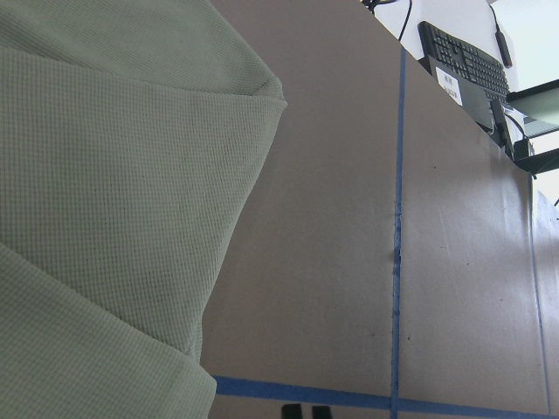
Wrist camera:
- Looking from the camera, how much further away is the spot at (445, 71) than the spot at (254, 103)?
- 15.6 inches.
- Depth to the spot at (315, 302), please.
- 12.0 inches.
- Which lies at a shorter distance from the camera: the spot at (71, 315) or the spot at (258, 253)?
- The spot at (71, 315).
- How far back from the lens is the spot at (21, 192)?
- 7.3 inches.
